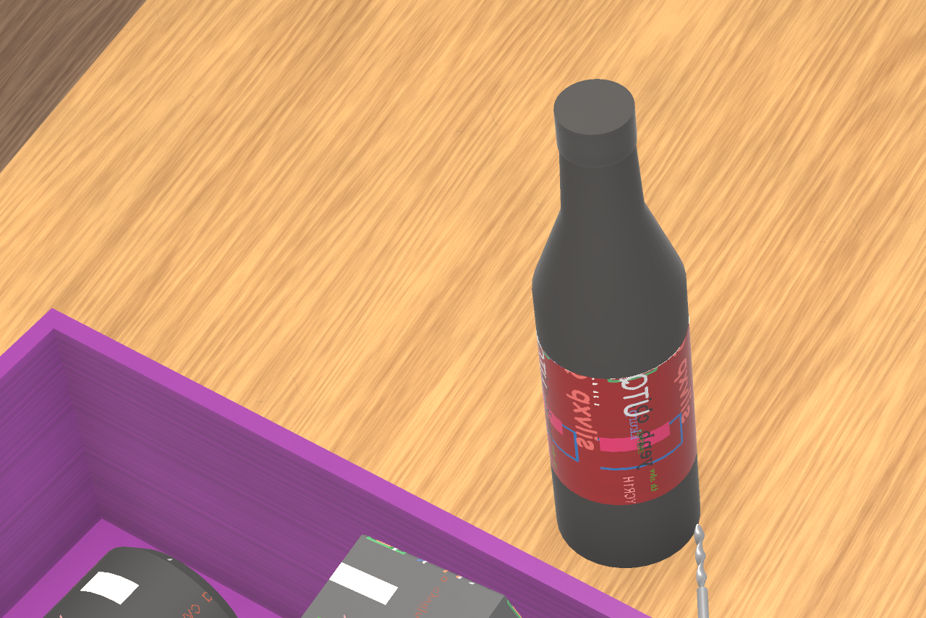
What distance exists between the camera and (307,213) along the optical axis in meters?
1.593

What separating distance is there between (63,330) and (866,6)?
466 mm

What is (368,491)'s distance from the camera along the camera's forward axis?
1.315m

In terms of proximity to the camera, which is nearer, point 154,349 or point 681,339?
point 681,339

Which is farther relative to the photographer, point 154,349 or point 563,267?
point 154,349

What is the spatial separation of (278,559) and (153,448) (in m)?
0.067

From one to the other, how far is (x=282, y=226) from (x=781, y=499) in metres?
0.280

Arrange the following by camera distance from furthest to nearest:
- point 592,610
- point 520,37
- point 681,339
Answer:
point 520,37 → point 681,339 → point 592,610

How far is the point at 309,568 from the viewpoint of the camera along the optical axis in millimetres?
1384

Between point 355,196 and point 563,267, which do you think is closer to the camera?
point 563,267

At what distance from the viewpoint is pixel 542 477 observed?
1471 millimetres

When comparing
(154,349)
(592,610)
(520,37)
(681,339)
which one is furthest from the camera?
(520,37)

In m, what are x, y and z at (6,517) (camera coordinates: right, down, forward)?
(-0.185, 0.084, 1.414)

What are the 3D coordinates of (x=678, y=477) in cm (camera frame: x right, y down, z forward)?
(8.7, 6.8, 140.6)

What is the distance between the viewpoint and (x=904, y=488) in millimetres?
1449

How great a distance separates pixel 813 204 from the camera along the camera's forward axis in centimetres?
156.8

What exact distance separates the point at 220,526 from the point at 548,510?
0.142 m

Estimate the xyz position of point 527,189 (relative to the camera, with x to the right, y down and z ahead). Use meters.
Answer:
(0.029, -0.054, 1.591)

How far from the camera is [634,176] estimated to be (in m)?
1.303

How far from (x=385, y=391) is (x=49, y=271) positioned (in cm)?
17.6

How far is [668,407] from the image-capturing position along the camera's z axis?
137.3cm

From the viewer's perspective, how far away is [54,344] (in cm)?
139.3

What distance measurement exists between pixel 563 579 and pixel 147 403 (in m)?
0.201
